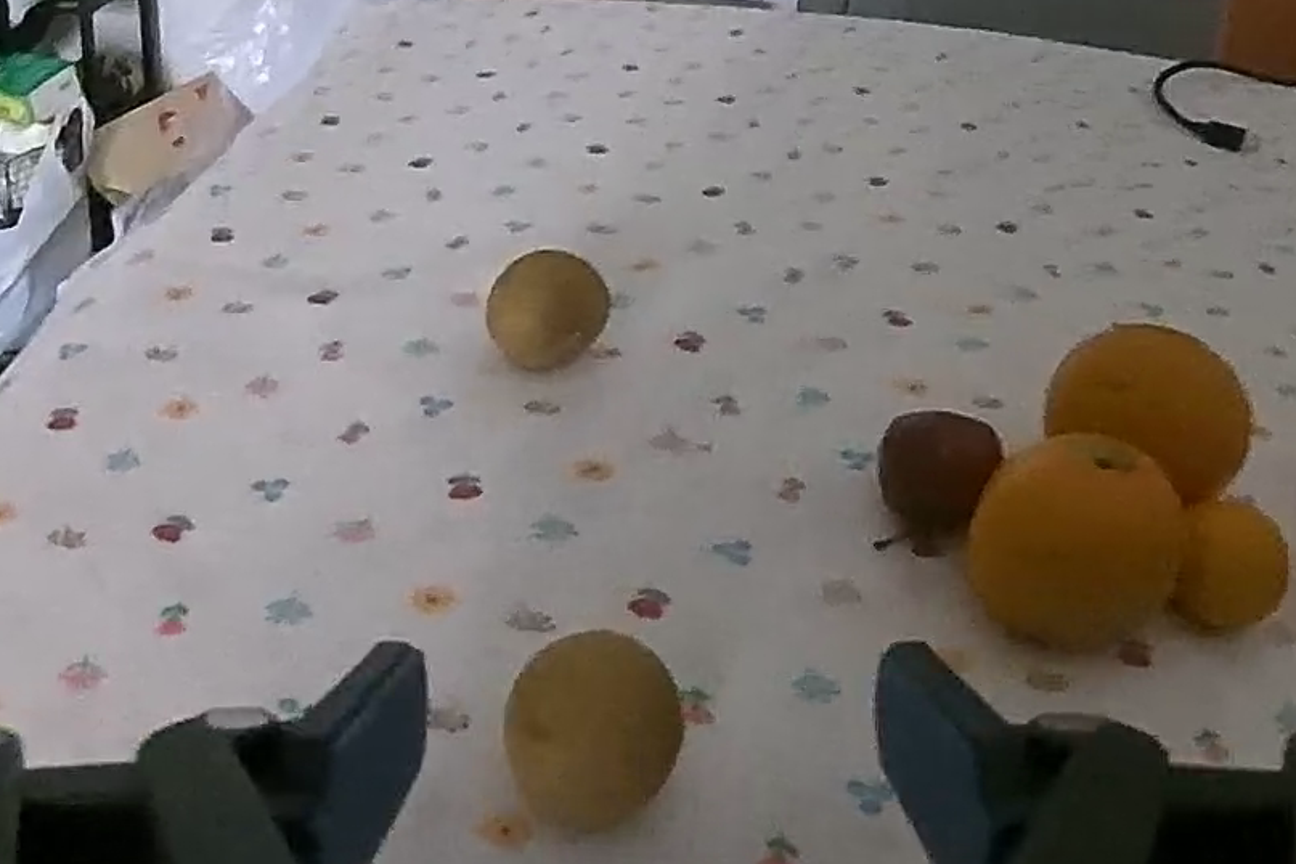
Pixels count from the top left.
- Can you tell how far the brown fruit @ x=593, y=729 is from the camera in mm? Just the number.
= 159
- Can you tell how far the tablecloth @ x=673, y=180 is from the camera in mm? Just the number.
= 362
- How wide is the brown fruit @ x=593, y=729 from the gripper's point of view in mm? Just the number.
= 26
